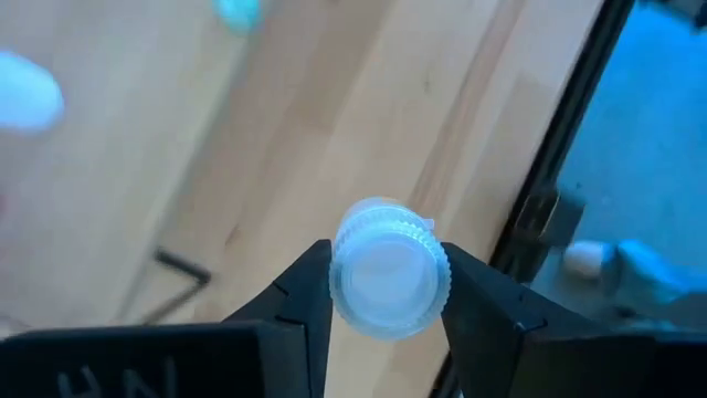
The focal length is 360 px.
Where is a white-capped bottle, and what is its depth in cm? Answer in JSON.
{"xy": [387, 271], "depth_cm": 8.8}
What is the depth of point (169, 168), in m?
0.189
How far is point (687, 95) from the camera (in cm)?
120.7
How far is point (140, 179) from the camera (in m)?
0.188
